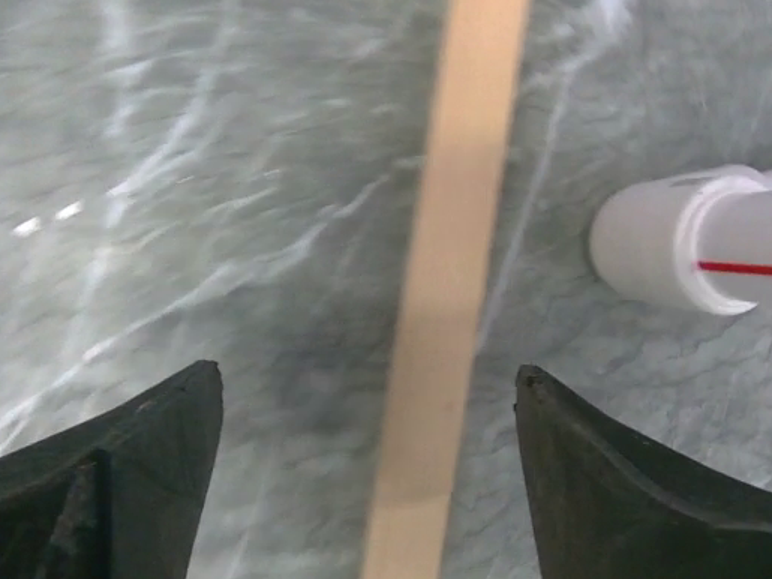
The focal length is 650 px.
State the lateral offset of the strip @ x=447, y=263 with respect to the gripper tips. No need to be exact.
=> Roughly 22mm right for the strip @ x=447, y=263.
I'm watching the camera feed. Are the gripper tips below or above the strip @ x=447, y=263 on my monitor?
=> In the picture, the gripper tips are below the strip @ x=447, y=263.
